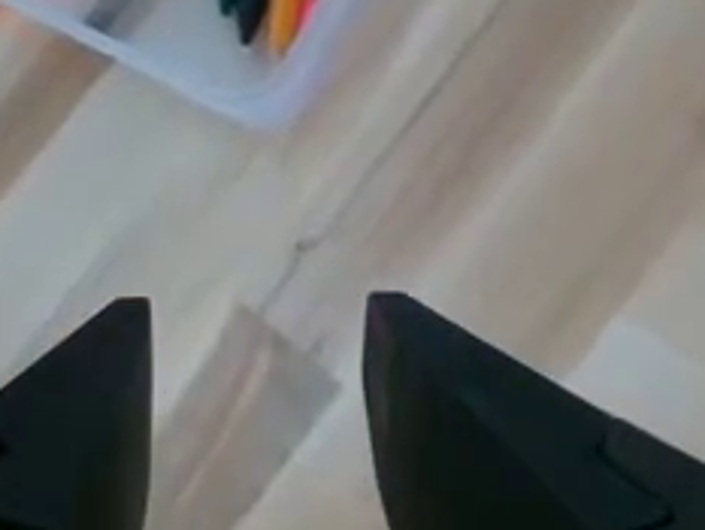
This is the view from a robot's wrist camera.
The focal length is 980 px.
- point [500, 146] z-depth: 28.5 centimeters
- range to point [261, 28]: 30.9 centimeters
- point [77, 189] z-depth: 31.3 centimeters
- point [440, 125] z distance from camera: 29.0 centimeters
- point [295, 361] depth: 28.2 centimeters
